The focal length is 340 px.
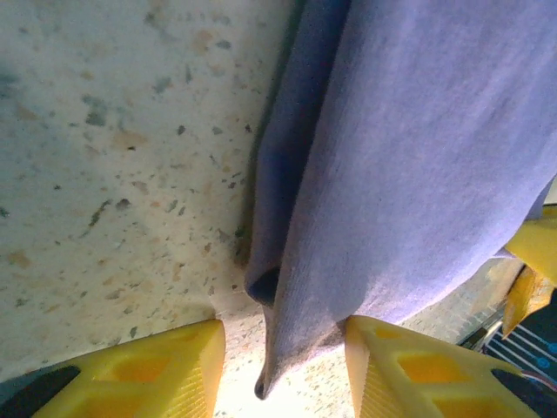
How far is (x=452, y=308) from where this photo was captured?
11.32 inches

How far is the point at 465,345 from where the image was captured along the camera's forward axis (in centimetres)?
44.9

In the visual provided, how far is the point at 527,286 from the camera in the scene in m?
0.47

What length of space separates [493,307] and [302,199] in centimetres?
51.9

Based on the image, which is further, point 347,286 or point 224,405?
point 224,405

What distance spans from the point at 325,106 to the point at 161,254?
0.04m

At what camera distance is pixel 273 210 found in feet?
0.24

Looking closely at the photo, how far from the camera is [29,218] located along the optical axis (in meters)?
0.05

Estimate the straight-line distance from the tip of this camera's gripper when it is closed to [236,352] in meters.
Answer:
0.02

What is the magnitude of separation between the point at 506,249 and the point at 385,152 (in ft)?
0.56

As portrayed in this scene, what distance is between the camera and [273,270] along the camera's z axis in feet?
0.27

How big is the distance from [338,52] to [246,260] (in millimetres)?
52

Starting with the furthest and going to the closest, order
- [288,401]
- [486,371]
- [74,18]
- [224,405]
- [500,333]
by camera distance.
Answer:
[500,333] → [288,401] → [224,405] → [486,371] → [74,18]

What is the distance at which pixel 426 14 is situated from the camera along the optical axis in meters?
0.06

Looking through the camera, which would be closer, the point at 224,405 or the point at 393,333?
the point at 393,333

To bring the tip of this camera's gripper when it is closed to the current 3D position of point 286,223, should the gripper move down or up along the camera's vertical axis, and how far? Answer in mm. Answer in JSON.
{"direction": "up", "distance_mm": 31}

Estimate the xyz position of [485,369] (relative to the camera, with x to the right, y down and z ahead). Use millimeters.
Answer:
(38, 30, 62)

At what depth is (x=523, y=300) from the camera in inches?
18.95

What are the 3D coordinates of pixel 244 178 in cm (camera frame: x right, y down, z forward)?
(-0.7, -0.6, 7.2)

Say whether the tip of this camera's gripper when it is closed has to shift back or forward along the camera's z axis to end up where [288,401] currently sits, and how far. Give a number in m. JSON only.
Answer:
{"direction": "forward", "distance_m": 0.056}

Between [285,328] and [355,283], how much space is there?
0.080 feet

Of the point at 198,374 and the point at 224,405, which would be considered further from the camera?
the point at 224,405

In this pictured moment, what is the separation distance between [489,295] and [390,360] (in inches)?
16.09

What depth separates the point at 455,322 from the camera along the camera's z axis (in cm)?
33.1

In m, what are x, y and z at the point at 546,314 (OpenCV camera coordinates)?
(0.493, 0.196, 0.617)

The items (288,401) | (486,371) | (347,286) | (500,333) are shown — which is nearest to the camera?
(486,371)

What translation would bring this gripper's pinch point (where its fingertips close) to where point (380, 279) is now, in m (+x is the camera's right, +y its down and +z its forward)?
(0.030, -0.013, 0.009)
